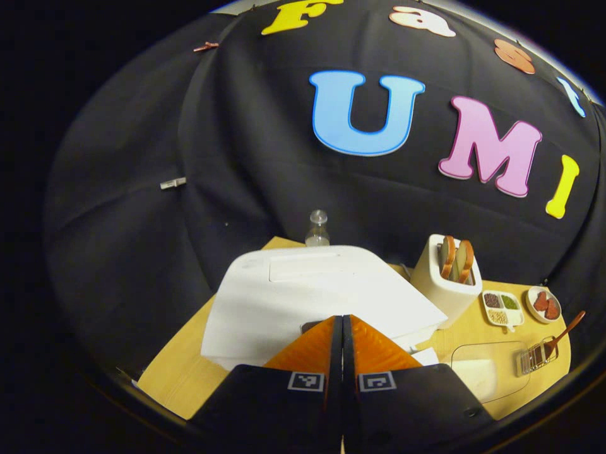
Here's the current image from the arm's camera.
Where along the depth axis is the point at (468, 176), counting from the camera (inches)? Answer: Roughly 15.8in
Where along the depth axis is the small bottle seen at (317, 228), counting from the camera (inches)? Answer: Roughly 18.6in
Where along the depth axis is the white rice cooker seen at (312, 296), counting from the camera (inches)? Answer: Roughly 8.4in
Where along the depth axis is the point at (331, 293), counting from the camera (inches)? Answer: Roughly 8.5in
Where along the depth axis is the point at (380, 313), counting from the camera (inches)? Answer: Roughly 6.9in
